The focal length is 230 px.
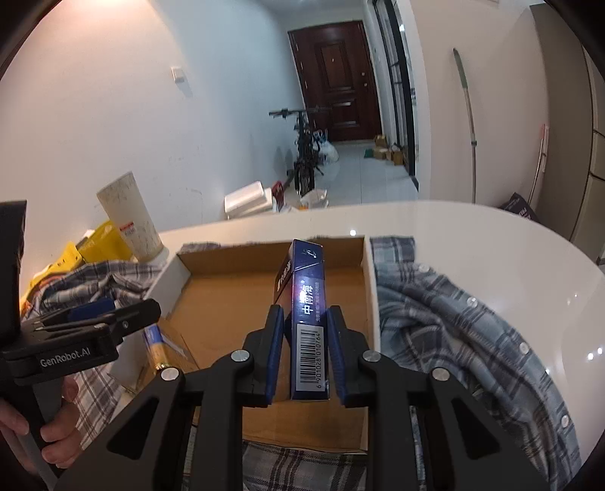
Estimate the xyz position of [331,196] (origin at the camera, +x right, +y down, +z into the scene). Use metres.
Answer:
(0.282, -0.522, 2.113)

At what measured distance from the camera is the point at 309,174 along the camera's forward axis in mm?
1776

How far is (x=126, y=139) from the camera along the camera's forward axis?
0.660 metres

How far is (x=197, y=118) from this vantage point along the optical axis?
42.04 inches

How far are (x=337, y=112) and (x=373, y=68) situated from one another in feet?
3.349

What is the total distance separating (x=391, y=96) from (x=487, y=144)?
1885 mm

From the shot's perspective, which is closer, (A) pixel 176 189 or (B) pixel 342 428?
(B) pixel 342 428

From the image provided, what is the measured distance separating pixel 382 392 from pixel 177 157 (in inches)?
48.28

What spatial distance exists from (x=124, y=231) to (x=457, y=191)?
154.2 cm

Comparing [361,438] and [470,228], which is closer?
[361,438]

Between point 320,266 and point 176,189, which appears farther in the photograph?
point 176,189

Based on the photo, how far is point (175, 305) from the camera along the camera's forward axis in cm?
26.0

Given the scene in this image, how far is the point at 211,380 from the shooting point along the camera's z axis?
61 mm

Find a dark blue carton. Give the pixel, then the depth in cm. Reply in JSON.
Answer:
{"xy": [308, 317], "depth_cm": 11.0}

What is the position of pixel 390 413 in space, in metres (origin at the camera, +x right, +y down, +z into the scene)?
(0.024, 0.043, 0.048)

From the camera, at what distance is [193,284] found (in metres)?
0.282

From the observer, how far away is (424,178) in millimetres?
1323

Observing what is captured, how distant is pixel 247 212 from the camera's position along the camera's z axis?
1.315 metres
